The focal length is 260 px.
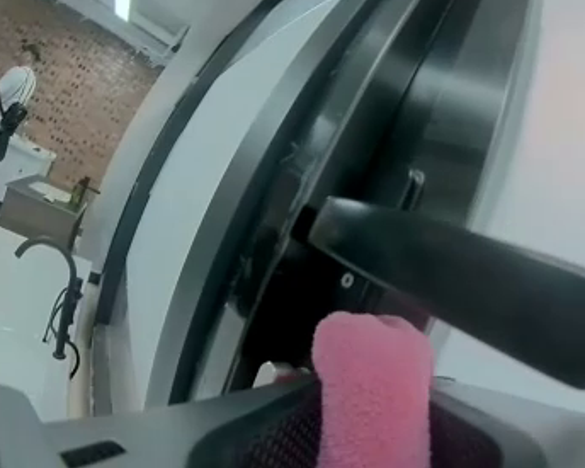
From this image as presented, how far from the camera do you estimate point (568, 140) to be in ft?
0.25

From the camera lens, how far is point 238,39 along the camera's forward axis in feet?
4.81

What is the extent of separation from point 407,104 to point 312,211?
97 millimetres

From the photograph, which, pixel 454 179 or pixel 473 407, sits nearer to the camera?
pixel 473 407

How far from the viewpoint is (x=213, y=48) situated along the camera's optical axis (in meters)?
2.17

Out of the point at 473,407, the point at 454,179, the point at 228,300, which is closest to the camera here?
the point at 473,407

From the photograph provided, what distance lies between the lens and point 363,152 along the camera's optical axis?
0.15 m

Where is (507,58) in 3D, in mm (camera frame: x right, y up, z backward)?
(121, 112, -103)

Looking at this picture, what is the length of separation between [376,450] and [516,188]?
0.414 ft

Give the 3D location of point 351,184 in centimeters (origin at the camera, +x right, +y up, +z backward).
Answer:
(3.3, 2.9, -14.6)

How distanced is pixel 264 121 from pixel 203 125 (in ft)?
3.27

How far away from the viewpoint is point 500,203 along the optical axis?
94 millimetres

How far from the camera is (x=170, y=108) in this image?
2158 mm

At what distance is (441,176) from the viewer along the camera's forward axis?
0.377ft

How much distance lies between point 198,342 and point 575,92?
28.3 cm

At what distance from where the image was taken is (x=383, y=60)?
14.0cm

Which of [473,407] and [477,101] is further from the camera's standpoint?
[477,101]
